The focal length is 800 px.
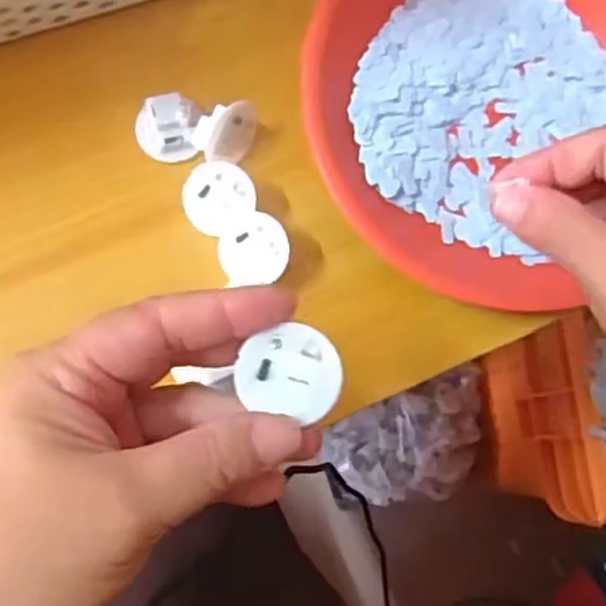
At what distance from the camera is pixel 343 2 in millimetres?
379

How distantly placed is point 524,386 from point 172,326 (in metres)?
0.551

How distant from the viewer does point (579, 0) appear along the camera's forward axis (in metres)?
0.414

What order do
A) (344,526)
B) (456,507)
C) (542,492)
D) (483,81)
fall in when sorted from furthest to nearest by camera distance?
(456,507) → (344,526) → (542,492) → (483,81)

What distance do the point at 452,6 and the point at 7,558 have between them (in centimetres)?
33.0

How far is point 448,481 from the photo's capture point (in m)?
0.829

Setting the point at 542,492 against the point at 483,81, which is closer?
the point at 483,81

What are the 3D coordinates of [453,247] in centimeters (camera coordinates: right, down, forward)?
(7.0, -2.6, 38.8)

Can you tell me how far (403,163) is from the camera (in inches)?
15.12

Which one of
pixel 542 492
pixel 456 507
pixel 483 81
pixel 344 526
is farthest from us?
pixel 456 507

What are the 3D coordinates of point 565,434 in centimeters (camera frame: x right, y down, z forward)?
(21.1, 10.8, 66.9)

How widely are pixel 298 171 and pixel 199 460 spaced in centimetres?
19.1

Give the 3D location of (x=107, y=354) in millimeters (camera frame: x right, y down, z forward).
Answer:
(-58, 15, 233)

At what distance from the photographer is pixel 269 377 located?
251mm

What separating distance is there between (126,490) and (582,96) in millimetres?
312

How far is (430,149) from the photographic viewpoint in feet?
1.283

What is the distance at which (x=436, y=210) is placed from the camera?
391 millimetres

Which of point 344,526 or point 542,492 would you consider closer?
point 542,492

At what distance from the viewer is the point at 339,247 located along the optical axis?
38.3 centimetres

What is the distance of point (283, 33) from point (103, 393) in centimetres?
22.7

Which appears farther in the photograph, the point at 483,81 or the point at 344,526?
the point at 344,526

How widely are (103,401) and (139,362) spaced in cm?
1.6

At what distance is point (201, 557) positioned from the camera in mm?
379
